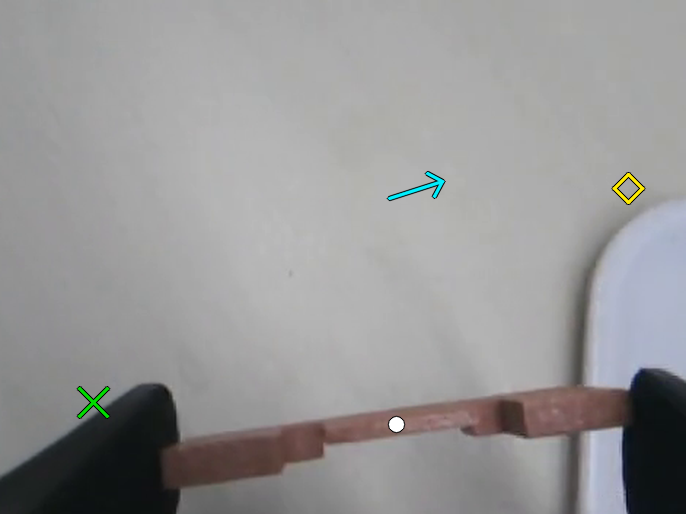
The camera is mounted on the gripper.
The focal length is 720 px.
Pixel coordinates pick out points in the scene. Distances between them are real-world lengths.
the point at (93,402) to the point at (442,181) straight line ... 106 mm
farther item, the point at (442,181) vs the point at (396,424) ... The point at (442,181)
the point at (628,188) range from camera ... 203 mm
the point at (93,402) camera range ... 176 mm
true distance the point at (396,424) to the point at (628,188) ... 126 mm
